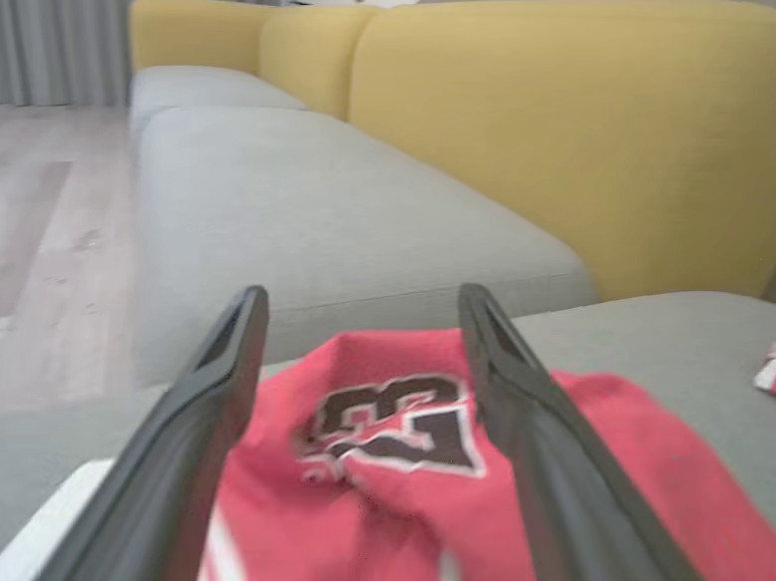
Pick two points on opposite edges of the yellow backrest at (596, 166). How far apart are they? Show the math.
Actual span ≈ 43.7 cm
Edge pixels: (596, 1), (596, 285)
Span in the image = 285 − 1 = 284 px
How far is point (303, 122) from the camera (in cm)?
119.8
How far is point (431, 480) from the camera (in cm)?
18.6
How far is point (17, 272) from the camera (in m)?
1.12
